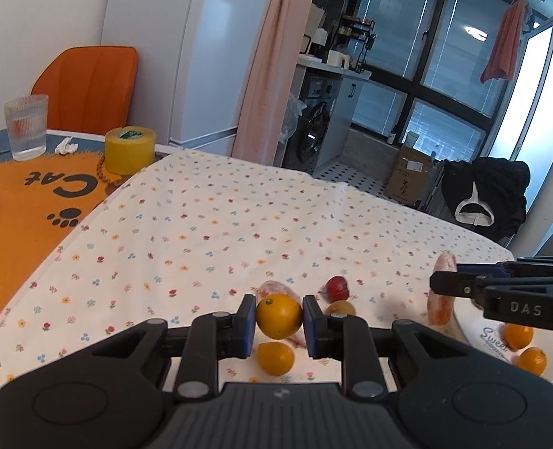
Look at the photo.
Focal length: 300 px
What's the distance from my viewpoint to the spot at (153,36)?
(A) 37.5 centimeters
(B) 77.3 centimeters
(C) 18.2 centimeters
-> B
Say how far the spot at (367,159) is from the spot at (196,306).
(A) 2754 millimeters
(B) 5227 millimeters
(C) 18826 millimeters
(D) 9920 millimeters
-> A
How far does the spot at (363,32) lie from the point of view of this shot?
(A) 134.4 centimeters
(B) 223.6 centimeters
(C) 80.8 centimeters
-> B
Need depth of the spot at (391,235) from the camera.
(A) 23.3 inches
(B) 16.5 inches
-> B
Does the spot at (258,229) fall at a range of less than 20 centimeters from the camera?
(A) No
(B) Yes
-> A
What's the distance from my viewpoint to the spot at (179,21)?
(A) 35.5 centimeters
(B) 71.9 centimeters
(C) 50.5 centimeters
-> B
